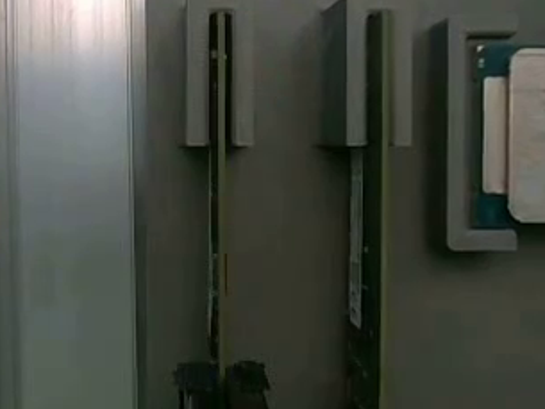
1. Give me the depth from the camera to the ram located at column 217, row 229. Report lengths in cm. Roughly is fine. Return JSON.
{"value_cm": 17}
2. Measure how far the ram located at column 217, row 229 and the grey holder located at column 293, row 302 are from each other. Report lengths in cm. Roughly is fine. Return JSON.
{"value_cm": 3}
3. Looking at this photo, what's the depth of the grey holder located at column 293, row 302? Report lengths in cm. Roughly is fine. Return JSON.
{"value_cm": 19}
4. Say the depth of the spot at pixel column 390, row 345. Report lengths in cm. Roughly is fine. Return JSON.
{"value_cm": 19}
